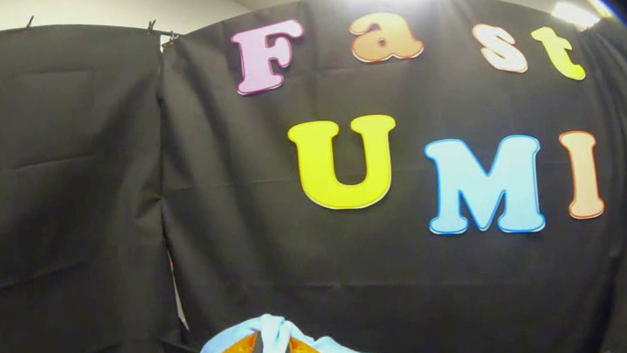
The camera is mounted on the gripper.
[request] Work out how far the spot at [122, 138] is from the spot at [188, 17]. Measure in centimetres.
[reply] 107.9 cm
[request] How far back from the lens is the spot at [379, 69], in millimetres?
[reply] 795 mm
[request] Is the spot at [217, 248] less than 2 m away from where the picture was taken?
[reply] yes
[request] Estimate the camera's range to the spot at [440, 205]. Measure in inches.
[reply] 28.7 in
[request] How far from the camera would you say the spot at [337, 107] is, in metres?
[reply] 0.834 m
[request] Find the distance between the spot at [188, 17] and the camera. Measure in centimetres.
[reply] 127.8 cm
